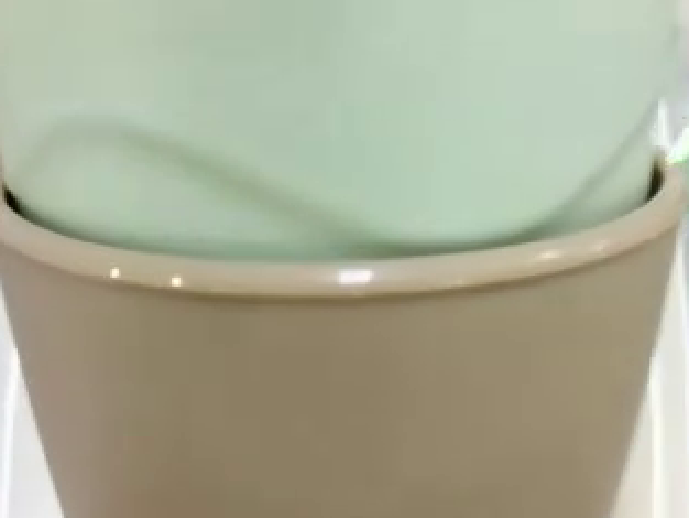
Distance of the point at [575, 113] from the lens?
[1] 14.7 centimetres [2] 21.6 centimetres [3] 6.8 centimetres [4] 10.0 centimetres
3
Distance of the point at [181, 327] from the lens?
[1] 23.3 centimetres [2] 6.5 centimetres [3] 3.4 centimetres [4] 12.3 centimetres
2
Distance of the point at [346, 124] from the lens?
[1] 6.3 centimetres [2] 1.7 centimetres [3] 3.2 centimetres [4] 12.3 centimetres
1
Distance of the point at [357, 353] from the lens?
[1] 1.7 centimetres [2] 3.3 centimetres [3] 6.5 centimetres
3
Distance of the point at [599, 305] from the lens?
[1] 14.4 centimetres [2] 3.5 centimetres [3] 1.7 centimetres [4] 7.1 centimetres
4
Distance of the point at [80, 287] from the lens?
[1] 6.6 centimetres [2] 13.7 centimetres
1
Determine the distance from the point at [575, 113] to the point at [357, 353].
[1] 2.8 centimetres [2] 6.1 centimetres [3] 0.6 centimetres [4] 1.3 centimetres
1
